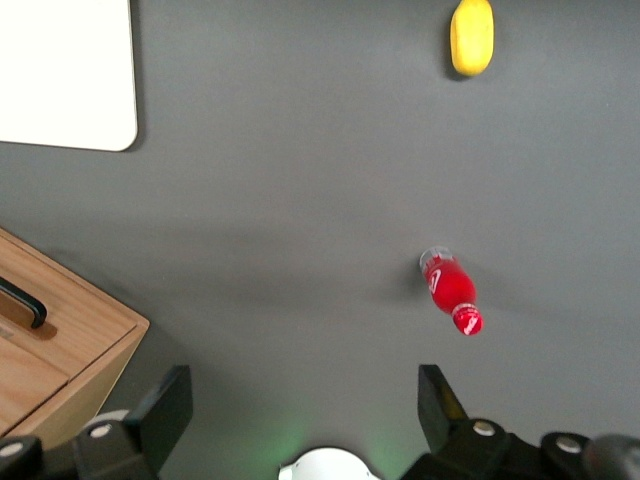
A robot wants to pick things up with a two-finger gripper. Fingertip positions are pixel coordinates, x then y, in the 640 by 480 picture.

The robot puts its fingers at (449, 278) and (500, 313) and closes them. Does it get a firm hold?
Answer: No

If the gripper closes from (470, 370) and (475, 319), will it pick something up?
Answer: No

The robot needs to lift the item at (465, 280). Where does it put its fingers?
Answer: [[428, 308], [495, 305]]

